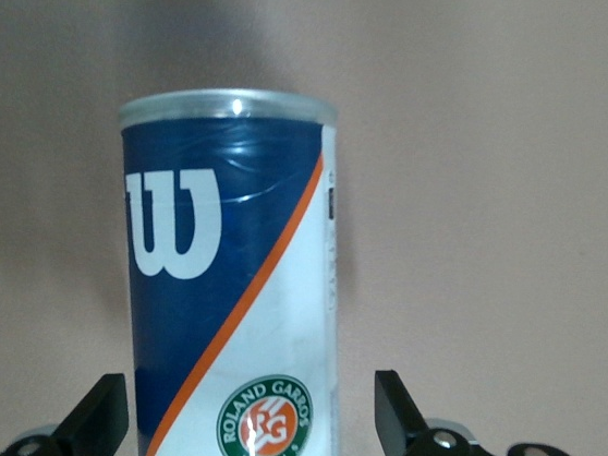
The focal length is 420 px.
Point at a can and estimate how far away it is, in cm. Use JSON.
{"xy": [229, 167], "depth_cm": 10.9}
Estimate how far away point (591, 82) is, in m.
0.213
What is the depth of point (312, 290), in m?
0.120
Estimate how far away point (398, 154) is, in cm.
20.0
